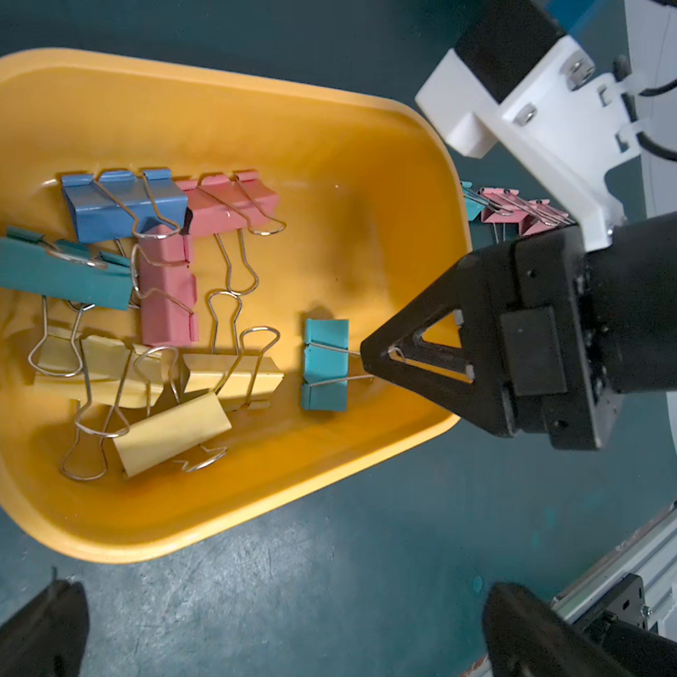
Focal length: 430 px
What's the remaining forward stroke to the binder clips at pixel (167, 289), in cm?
about 12.7 cm
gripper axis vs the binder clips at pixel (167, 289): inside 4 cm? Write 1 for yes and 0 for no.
0
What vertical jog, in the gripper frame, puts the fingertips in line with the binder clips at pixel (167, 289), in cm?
up by 3.0 cm
